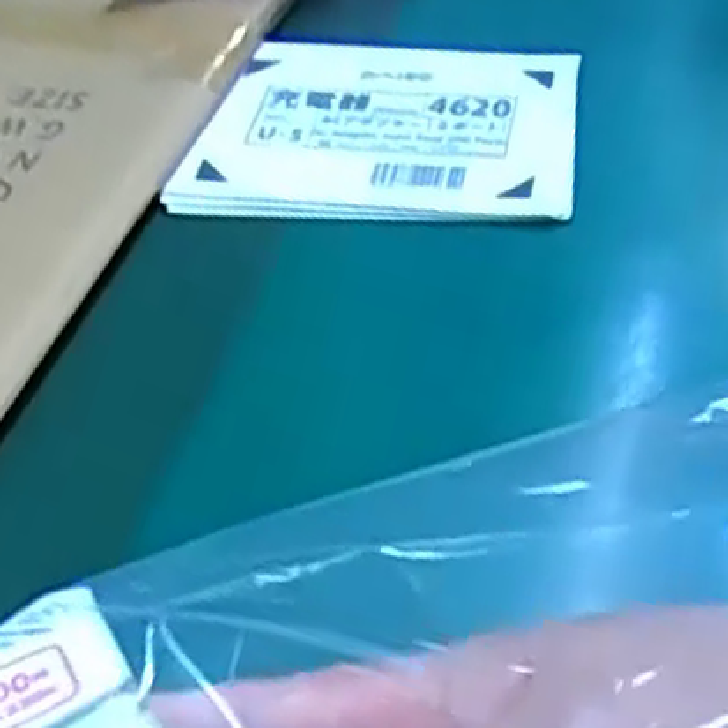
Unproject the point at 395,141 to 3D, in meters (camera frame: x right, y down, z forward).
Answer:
(0.012, -0.087, 0.533)

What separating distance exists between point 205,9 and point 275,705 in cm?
39.2

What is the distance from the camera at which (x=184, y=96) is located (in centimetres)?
53.7

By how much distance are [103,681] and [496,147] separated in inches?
12.10

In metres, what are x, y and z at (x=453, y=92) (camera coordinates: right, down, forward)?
(0.037, -0.111, 0.552)

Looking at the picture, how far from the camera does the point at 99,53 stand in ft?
1.887

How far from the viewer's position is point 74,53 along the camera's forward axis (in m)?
0.577

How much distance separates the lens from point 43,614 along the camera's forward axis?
11.64 inches

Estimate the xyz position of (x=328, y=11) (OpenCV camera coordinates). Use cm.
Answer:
(-1.6, -16.4, 63.3)

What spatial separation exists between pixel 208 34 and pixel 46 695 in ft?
1.283

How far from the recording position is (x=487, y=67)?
1.830 feet

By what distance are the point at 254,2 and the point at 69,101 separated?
0.351ft

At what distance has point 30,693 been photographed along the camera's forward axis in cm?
27.4

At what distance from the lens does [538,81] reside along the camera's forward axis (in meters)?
0.547

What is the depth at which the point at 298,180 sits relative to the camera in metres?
0.517

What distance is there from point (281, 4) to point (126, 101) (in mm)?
108

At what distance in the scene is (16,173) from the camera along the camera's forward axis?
20.37 inches

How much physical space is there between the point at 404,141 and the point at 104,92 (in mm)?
121
